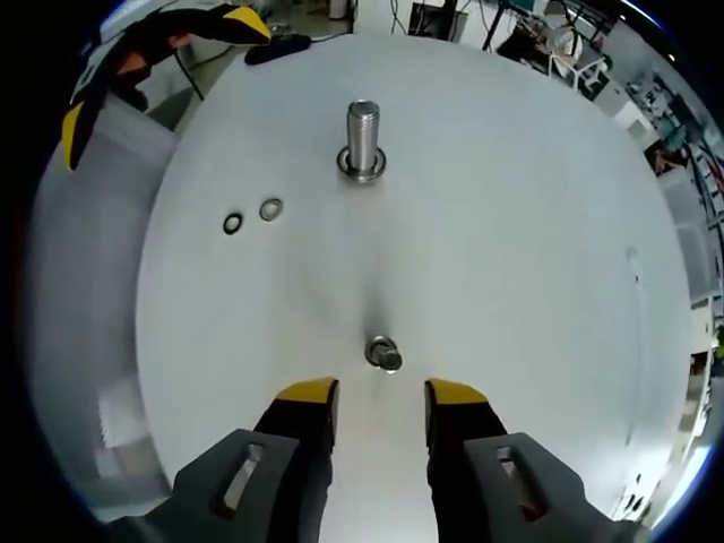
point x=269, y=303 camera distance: 15.1 cm
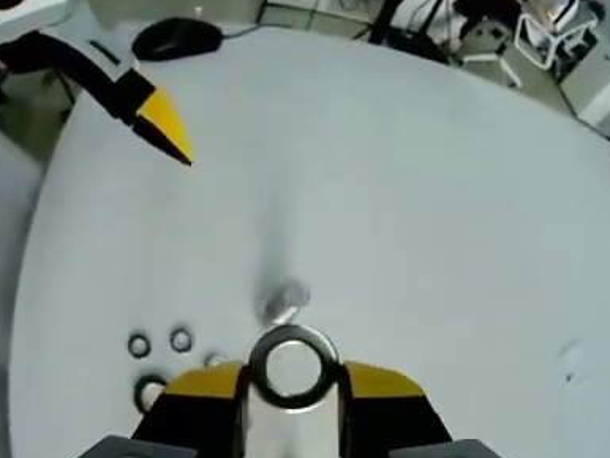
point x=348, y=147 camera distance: 34.1 cm
